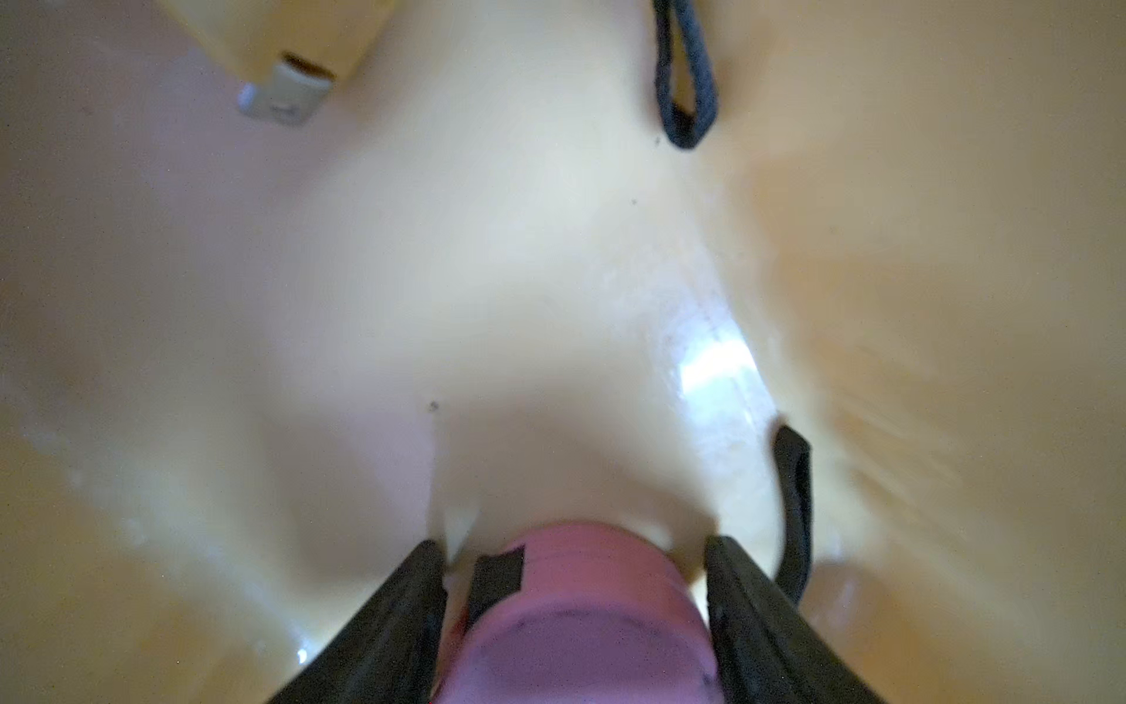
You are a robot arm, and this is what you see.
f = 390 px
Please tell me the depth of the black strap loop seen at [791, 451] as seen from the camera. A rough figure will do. 0.09 m.
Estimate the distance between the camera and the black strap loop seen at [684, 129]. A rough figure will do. 0.07 m.
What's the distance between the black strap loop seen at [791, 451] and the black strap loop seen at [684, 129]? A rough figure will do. 0.07 m.
